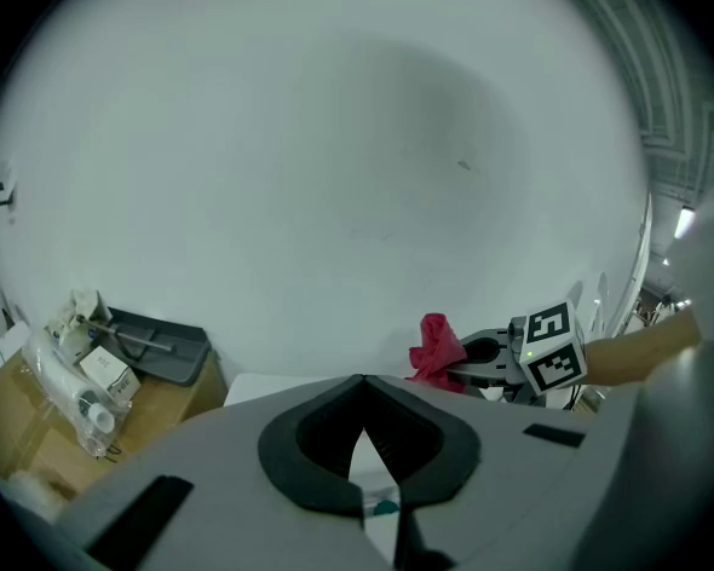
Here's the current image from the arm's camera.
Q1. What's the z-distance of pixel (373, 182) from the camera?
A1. The camera is 9.2 in from pixel (373, 182).

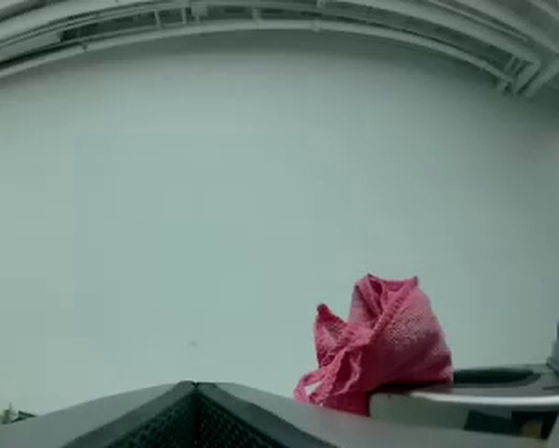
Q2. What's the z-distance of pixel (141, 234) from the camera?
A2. The camera is 37.5 in from pixel (141, 234).

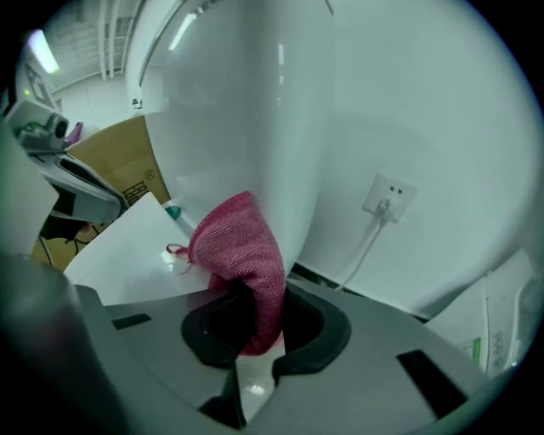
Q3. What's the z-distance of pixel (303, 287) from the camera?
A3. The camera is 3.2 in from pixel (303, 287).

